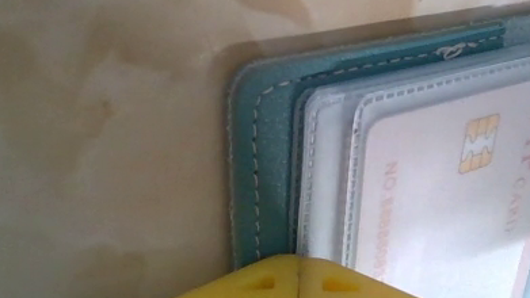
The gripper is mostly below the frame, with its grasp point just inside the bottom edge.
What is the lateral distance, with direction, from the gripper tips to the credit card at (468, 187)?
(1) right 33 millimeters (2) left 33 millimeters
1
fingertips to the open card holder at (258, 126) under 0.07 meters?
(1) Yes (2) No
1
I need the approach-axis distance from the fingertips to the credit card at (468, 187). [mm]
15 millimeters
